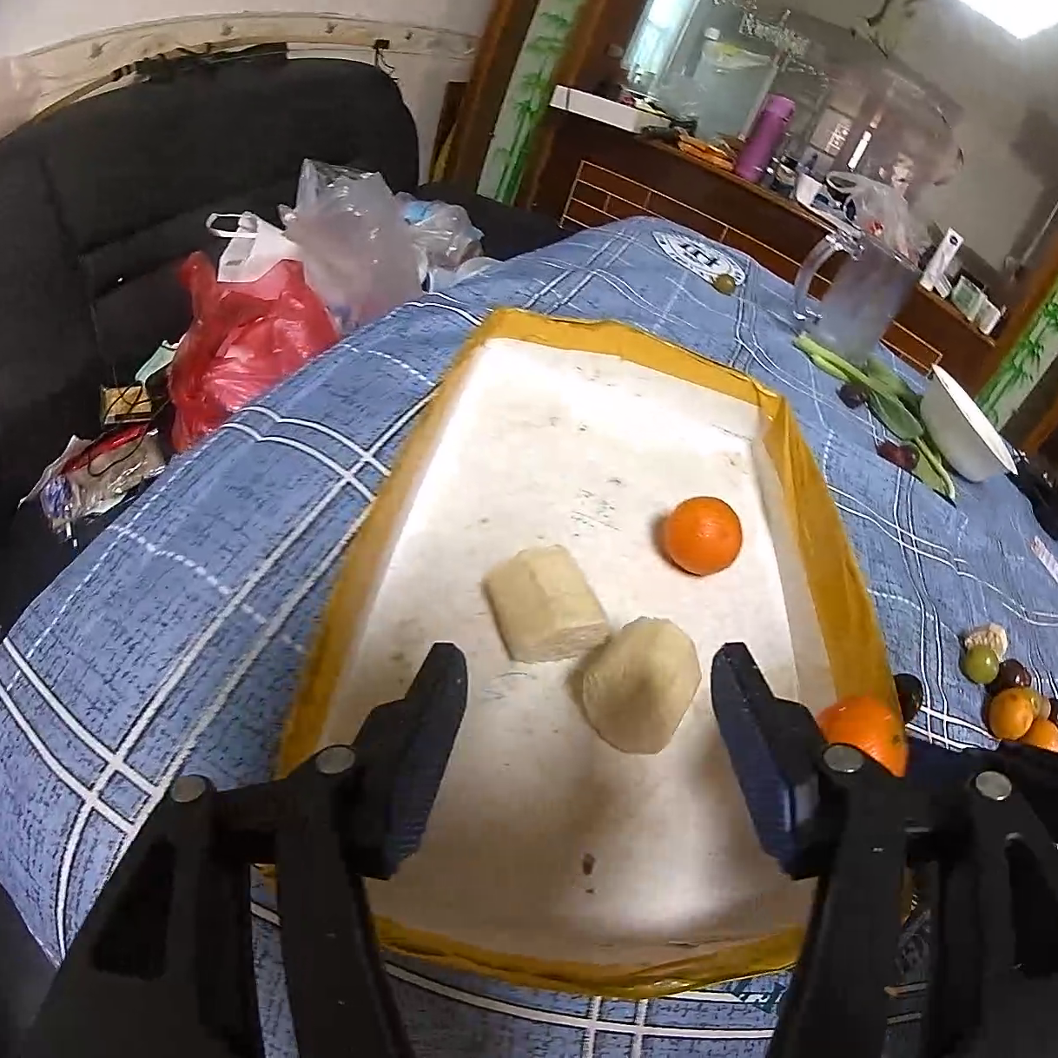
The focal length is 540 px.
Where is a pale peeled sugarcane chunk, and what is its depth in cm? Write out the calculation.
Pixel: (546, 609)
Endpoints: (521, 551), (567, 658)
Apparent span = √((567 − 521)² + (658 − 551)²) = 116 px
Actual span ≈ 4.0 cm
Depth = focal length × actual span / apparent span = 540 × 4.0 / 116 = 18.6 cm
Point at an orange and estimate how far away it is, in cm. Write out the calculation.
Pixel: (701, 538)
Endpoints: (675, 508), (731, 564)
Apparent span = √((731 − 675)² + (564 − 508)²) = 79 px
Actual span ≈ 3.5 cm
Depth = focal length × actual span / apparent span = 540 × 3.5 / 79 = 23.9 cm
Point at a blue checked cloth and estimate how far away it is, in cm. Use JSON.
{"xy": [155, 664], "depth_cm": 11.9}
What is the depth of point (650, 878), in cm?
14.4
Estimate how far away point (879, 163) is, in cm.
94.5
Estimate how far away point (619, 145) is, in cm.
102.1
